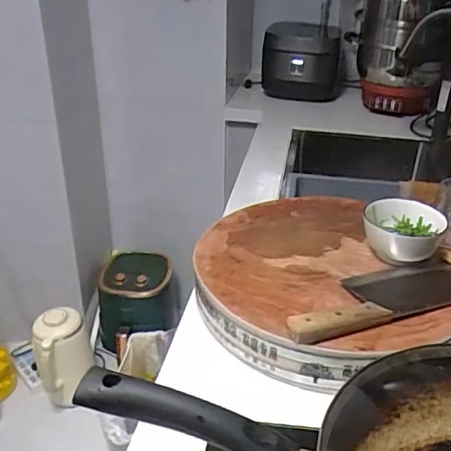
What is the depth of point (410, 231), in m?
0.79
